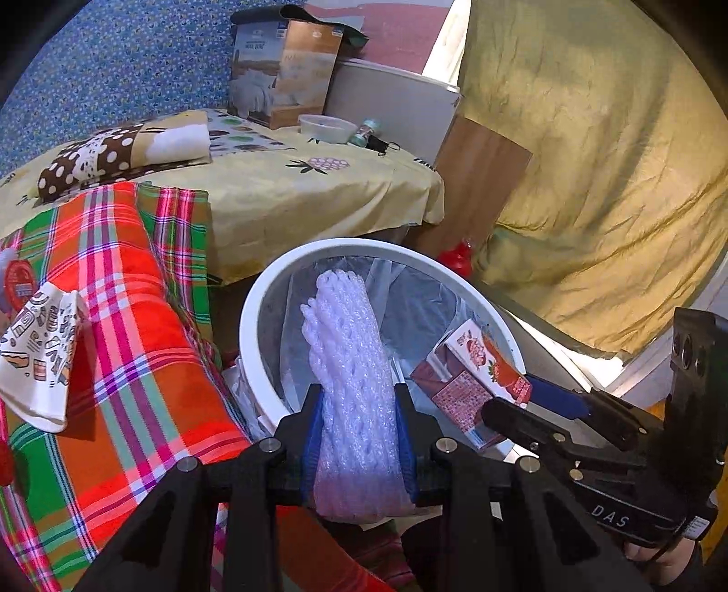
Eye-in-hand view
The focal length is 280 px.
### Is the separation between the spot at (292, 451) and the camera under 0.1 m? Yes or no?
yes

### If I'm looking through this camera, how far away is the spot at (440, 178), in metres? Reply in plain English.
Depth: 0.869 m.

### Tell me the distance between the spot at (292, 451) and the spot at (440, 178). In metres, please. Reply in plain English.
They're about 1.001 m apart.

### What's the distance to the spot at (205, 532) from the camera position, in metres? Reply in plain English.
Maybe 0.048 m.

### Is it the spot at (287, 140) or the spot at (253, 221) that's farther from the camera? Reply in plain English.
The spot at (287, 140).

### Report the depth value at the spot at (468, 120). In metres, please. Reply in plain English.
Maybe 0.718 m.

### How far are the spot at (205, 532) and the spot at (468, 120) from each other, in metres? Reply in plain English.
That's roughly 1.068 m.

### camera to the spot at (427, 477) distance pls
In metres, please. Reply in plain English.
Its depth is about 0.067 m.

